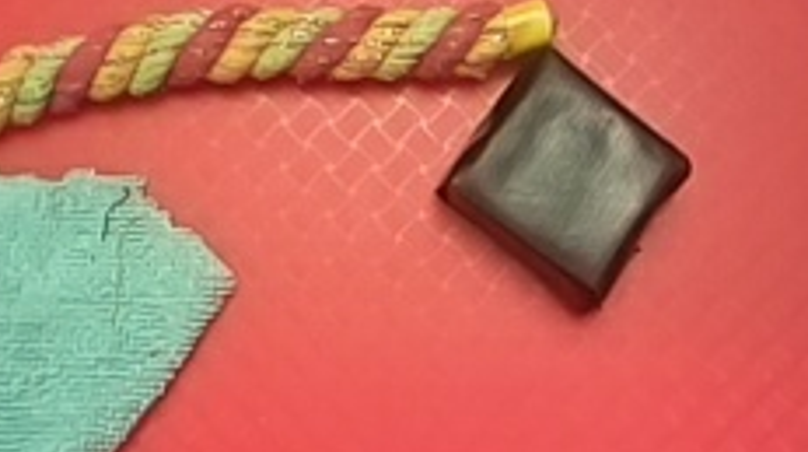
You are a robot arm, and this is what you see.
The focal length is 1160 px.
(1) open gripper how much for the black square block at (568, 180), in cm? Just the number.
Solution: 4.4
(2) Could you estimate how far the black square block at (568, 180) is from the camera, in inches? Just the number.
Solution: 10.4
